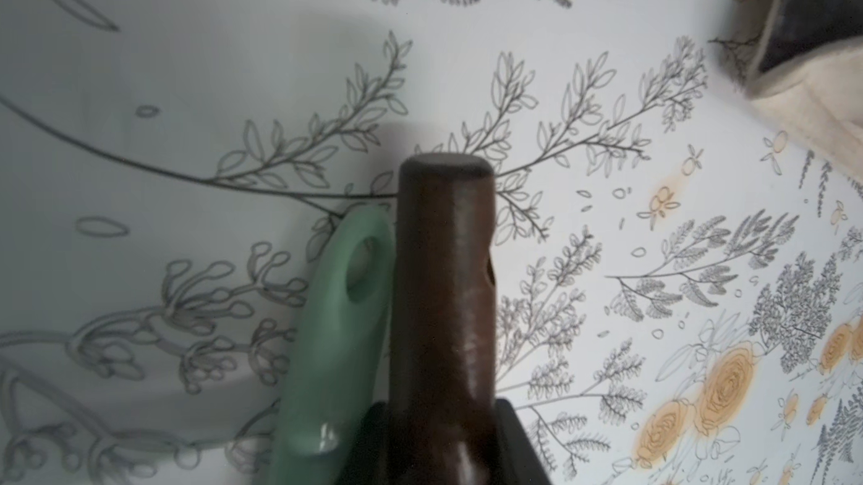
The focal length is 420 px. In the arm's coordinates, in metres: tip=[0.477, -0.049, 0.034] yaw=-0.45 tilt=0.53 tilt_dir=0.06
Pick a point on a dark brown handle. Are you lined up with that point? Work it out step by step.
Dark brown handle: at (442, 450)
Spot straight below the gripper: (412, 386)
Error right in the picture ~ -0.009 m (measured in the arm's xy plane; from this camera angle, the point appears right of the landing spot)
Error up in the picture ~ 0.011 m (measured in the arm's xy plane; from this camera angle, the point appears below the landing spot)
Picture right, in the arm's axes = (cos(yaw), sin(yaw)) = (cos(-0.45), sin(-0.45)) = (0.900, -0.435)
Picture up, in the arm's axes = (-sin(yaw), cos(yaw)) = (0.435, 0.900)
Move = error right * picture right + error up * picture up = -0.009 * (0.900, -0.435) + 0.011 * (0.435, 0.900) = (-0.003, 0.014) m
Target = tip + move = (0.477, -0.049) + (-0.003, 0.014) = (0.474, -0.035) m
Distance to move = sqrt((-0.003)**2 + 0.014**2) = 0.014 m
Lined up (within 0.02 m)? 0.014 < 0.02, so yes
